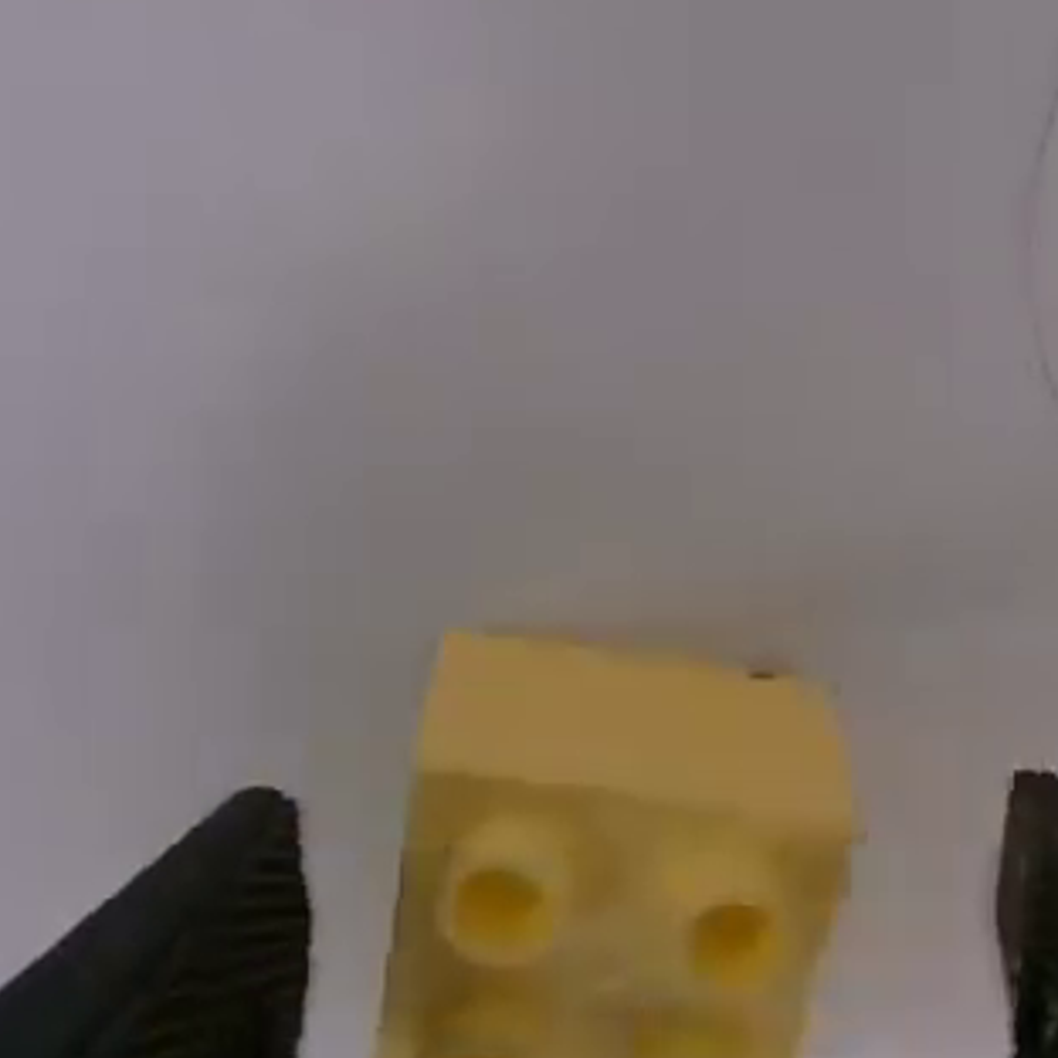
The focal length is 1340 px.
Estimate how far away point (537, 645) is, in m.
0.106
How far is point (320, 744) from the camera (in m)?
0.110
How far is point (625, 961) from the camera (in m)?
0.086
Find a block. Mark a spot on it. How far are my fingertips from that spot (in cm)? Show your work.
Where the fingertips would meet: at (647, 859), depth ≈ 9.5 cm
Block: at (629, 822), depth ≈ 8.5 cm
Ahead = object depth - fingertip depth = 8.5 - 9.5 = -1.0 cm
Right of the fingertips ≈ -0.1 cm
Down from the fingertips ≈ -0.6 cm
Straight-line distance = √(ahead² + right² + down²) = √((-1.0)² + (-0.1)² + (-0.6)²) = 1.2 cm
